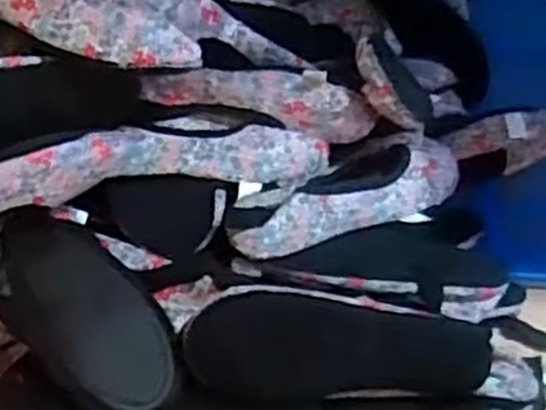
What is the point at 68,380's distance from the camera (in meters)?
0.737

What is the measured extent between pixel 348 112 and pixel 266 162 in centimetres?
9.0

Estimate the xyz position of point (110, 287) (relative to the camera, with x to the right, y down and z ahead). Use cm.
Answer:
(-13.7, 6.9, 74.9)

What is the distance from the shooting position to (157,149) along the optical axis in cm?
82.0

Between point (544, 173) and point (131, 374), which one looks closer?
point (131, 374)

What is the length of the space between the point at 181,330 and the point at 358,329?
0.150 m

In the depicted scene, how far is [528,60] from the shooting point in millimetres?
1267

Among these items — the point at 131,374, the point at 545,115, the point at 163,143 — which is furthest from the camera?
the point at 545,115

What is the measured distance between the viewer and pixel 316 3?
3.883 feet

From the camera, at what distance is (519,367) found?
838 millimetres

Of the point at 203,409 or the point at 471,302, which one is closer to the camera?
the point at 203,409

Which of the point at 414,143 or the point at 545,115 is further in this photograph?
the point at 545,115

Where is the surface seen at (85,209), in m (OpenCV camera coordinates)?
(-0.177, 0.004, 0.842)

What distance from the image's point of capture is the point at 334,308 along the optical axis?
0.749 meters

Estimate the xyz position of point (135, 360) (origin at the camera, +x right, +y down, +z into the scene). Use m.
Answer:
(-0.112, 0.128, 0.730)

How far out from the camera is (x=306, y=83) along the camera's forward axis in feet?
2.696

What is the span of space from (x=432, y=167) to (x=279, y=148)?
16.3 centimetres

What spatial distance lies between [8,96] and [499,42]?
2.471ft

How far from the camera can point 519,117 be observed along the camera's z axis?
104.7cm

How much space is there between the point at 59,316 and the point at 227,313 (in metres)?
0.141

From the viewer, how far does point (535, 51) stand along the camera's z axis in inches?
50.15

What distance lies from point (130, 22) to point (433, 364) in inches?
15.38

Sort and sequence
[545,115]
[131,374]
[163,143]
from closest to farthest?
[131,374] → [163,143] → [545,115]
